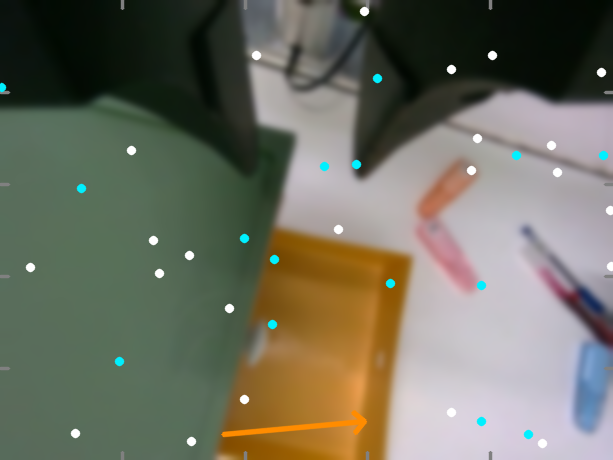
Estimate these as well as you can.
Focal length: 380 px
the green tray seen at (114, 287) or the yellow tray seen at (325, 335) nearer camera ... the green tray
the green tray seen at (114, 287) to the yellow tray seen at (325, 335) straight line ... 24.7 cm
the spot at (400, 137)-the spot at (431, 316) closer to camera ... the spot at (400, 137)
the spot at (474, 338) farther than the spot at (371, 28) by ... 26.9 cm
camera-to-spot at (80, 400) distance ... 13.5 cm
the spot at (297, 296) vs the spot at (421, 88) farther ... the spot at (297, 296)
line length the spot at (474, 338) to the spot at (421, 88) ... 37.1 cm
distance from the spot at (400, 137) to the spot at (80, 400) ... 14.1 cm
